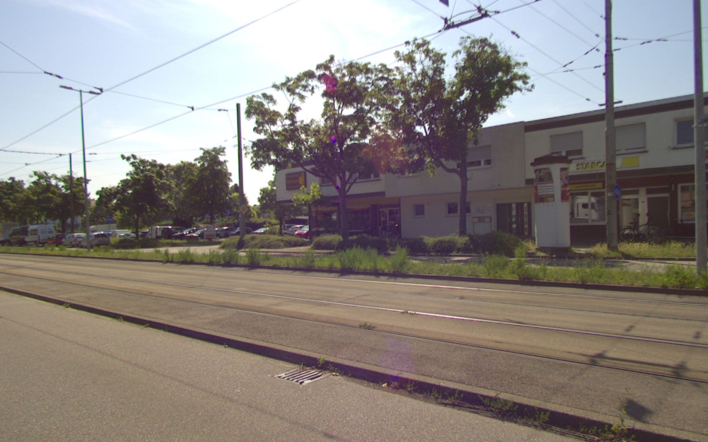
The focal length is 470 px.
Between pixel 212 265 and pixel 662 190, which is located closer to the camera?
pixel 212 265

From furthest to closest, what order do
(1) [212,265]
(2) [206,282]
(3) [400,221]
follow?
1. (3) [400,221]
2. (1) [212,265]
3. (2) [206,282]

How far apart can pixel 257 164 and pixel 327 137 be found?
4.60 meters

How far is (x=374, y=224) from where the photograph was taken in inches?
1472

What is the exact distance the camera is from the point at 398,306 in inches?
331

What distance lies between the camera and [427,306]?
8365 mm

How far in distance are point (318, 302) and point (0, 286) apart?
11.1m

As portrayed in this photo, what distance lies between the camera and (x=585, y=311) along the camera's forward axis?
7424 mm

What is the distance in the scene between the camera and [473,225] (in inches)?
1256

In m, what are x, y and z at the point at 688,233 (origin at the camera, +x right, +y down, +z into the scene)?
(17.27, 0.64, 24.71)

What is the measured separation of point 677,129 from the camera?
77.1 ft

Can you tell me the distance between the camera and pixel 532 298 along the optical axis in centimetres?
887

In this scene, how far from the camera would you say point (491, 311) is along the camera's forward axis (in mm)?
7598

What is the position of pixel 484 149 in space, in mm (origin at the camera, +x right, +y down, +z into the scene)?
(8123, -4303, 29442)

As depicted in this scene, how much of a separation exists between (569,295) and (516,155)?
20.3 m

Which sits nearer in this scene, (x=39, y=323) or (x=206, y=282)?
(x=39, y=323)

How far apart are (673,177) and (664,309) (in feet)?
70.1

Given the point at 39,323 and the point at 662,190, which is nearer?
the point at 39,323

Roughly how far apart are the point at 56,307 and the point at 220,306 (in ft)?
13.5

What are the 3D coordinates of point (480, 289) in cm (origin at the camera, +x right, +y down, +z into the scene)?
(271, 144, 1006)

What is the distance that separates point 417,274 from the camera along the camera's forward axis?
12407 millimetres

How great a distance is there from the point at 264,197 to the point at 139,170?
23.7 meters

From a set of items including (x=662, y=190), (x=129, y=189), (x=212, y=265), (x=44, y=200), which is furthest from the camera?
(x=44, y=200)
